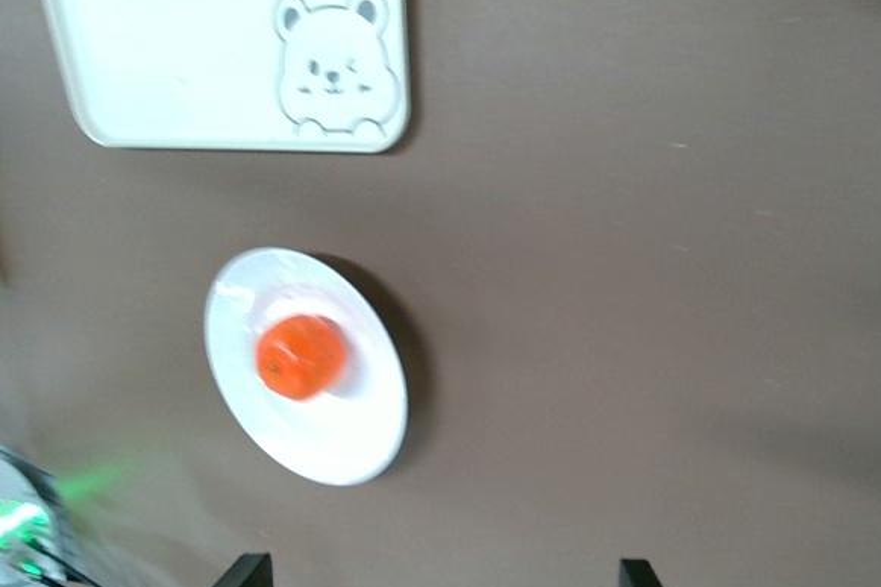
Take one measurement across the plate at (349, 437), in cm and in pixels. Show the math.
Actual size ~ 23.1 cm
Opposite edges: (234, 258), (378, 474)
Apparent size = sqrt((378 - 234)**2 + (474 - 258)**2) = 260 px
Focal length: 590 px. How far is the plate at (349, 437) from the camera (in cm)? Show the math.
Depth = focal length * actual size / apparent size = 590 * 23.1 / 260 = 52.4 cm
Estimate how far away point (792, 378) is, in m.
0.379
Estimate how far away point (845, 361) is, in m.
0.362
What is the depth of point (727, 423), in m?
0.408
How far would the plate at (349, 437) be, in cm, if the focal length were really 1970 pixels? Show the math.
Depth = focal length * actual size / apparent size = 1970 * 23.1 / 260 = 175.0 cm
